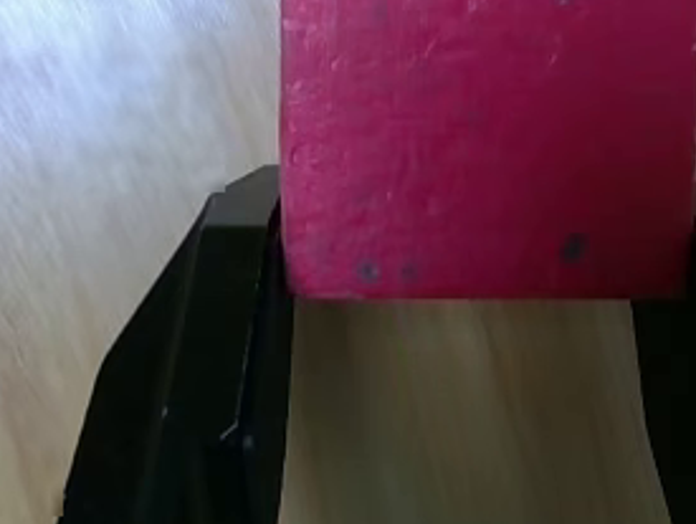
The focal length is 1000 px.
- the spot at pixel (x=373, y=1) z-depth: 9.3 cm
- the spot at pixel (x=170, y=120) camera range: 13.4 cm
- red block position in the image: (x=489, y=87)
